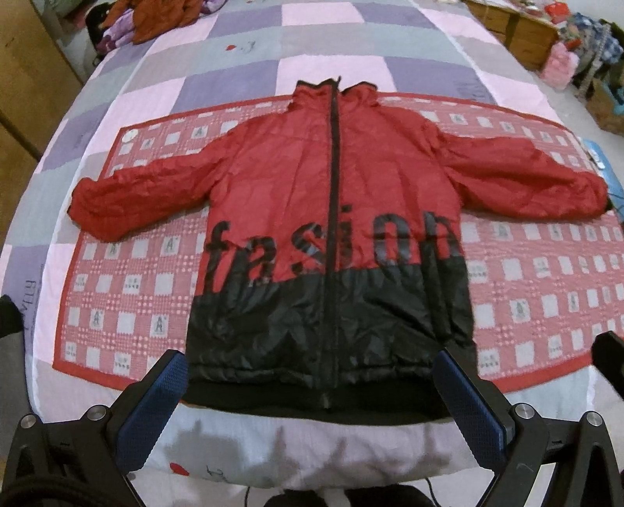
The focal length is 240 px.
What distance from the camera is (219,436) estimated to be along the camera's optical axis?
309 millimetres

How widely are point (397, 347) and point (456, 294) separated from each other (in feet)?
0.38

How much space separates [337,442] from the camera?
0.30 m

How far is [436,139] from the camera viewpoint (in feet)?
1.35

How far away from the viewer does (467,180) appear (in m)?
0.37

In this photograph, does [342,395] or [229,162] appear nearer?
[342,395]

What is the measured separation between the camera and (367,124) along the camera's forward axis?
0.45 meters

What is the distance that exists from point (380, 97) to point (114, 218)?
0.67m

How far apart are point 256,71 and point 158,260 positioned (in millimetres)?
618

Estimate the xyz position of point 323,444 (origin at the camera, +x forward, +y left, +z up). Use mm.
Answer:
(303, -25, -285)

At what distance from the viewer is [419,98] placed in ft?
1.59

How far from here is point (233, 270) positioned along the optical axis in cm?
38.9

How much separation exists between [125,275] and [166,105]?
55.3 cm

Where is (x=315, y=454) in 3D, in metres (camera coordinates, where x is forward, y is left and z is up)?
(0.297, -0.013, -0.302)

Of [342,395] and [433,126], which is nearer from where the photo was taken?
[342,395]

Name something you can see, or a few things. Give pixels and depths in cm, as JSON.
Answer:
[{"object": "red checked mat", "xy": [116, 296], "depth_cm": 40.9}]

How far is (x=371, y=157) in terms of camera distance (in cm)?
42.3
